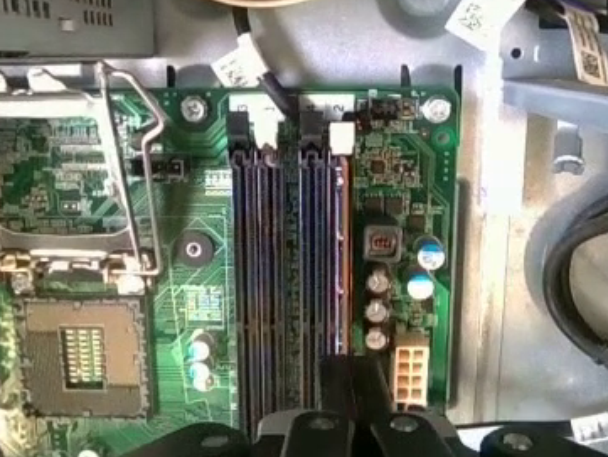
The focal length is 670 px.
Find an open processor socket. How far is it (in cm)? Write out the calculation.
Position in the image: (85, 358)
Edges: (27, 360), (146, 357)
Apparent size = sqrt((146 - 27)**2 + (360 - 357)**2) = 119 px
Real size ~ 3.9 cm
Depth = focal length * real size / apparent size = 670 * 3.9 / 119 = 22.0 cm
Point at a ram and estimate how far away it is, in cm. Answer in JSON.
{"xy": [344, 272], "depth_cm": 19.5}
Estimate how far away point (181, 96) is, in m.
0.20
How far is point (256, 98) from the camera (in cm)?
19.6
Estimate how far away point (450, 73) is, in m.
0.20
